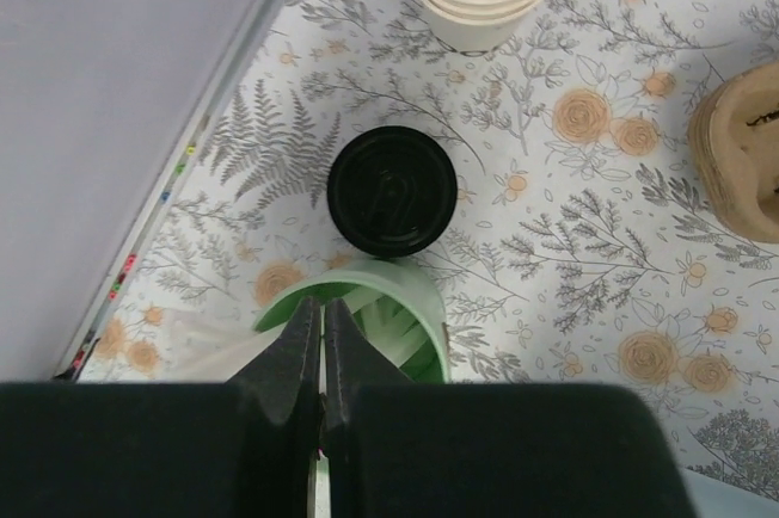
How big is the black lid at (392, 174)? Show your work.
Real size ≈ 9.1 cm
Edge pixels: (392, 127), (392, 257)
Size in pixels = 257 - 127 = 130 px
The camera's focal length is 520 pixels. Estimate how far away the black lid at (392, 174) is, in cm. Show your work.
Depth = focal length · real size / size in pixels = 520 · 9.1 / 130 = 36.4 cm
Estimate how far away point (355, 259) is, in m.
0.404
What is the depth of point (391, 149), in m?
0.355
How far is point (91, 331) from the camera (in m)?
0.468
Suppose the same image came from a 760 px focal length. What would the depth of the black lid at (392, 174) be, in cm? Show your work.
Depth = focal length · real size / size in pixels = 760 · 9.1 / 130 = 53.2 cm
